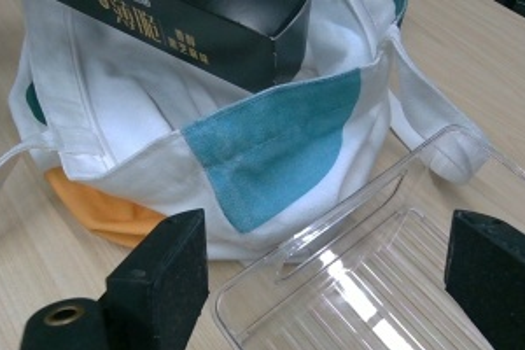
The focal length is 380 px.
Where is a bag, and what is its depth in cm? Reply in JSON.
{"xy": [161, 170], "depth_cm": 18.7}
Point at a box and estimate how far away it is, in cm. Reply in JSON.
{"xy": [240, 37], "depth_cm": 21.1}
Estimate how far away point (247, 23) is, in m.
0.20
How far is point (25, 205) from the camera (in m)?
0.24
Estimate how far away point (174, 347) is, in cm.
7.7
